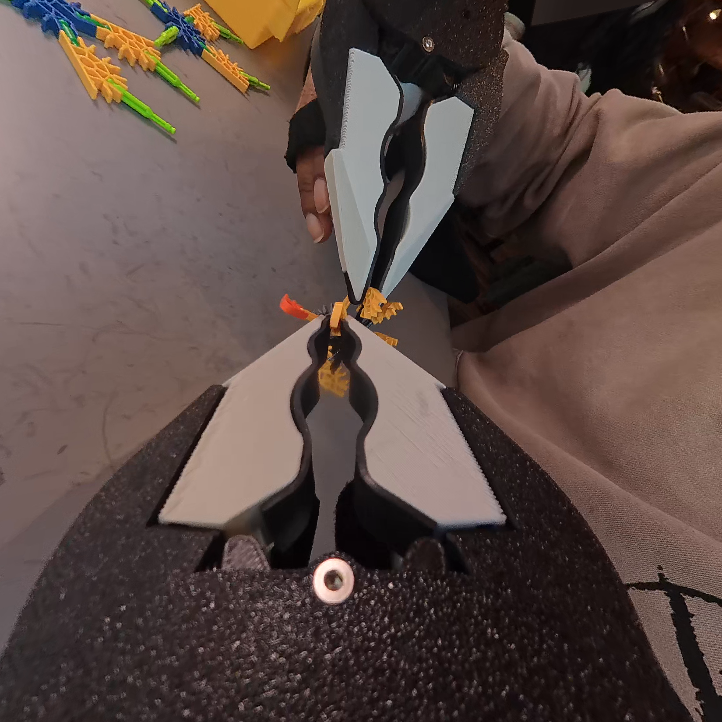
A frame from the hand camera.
Judging from the image, how far is the grey table at column 79, row 255 from the spot at column 682, row 43 (cm)? A rough figure will do. Leave out the unit.
757
Let me know the depth of the grey table at column 79, row 255. Measure in cm. A rough figure will do. Leave out the unit.
14
The spot at column 139, row 266 vs the spot at column 540, row 132: is the first one nearer the camera?
Yes
Guess how far the spot at column 373, row 428 is from the lens. Measure in cm. A rough figure will do. Leave out the unit.
8
Kindly provide the distance between the spot at column 540, row 132 and the spot at column 180, row 449. Measure in cm. A rough figure will do. Leave out the unit.
39
